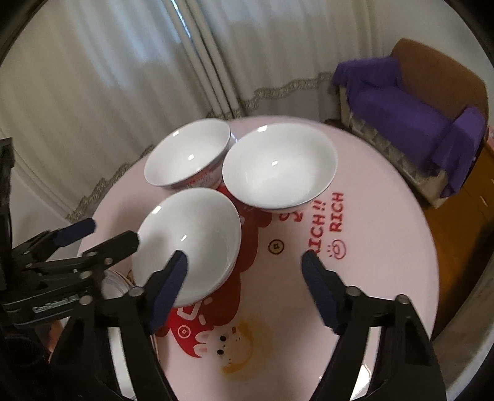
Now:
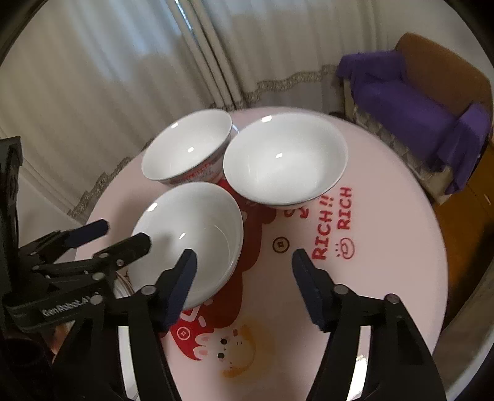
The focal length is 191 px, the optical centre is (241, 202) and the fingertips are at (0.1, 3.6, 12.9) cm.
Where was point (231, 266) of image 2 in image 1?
[229, 266]
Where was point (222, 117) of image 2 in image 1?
[221, 127]
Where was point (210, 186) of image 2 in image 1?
[210, 192]
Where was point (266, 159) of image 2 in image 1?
[262, 166]
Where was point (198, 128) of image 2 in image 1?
[198, 137]
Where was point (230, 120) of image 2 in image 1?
[229, 130]
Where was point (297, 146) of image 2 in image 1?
[292, 154]
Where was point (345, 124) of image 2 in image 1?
[338, 132]
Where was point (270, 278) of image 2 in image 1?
[267, 278]
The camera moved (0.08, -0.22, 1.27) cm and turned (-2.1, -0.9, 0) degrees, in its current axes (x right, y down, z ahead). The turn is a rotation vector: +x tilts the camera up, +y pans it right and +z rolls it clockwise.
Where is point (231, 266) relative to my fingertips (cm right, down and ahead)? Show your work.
Same point in image 1: (229, 266)
Lens distortion: too large to triangulate
Estimated depth ~ 12.5 cm
Right of the camera = (x - centre x) * depth / focal length = (231 - 241) * 12.5 / 191 = -0.7 cm
Down from the camera = (y - centre y) * depth / focal length = (266 - 202) * 12.5 / 191 = 4.2 cm
From the fingertips = (right, down, depth) - fingertips = (-0.7, 4.2, 12.5) - (0.1, 3.6, 12.9) = (-0.8, 0.6, -0.4) cm
Between the fingers? yes
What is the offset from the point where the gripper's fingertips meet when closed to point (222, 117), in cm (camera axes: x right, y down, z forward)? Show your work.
Same point in image 1: (221, 127)
Lens distortion: small
Without the rotation = (221, 127) rotated by (2.1, 0.9, 0) degrees = (224, 119)
Disparity in x = 224 - 222 = 2 px, too small to triangulate
Estimated depth ~ 22.2 cm
Right of the camera ~ -2.4 cm
Down from the camera ~ -10.6 cm
From the fingertips = (right, down, depth) - fingertips = (-2.4, -10.6, 22.2) - (0.1, 3.6, 12.9) = (-2.5, -14.2, 9.3) cm
Between the fingers? no
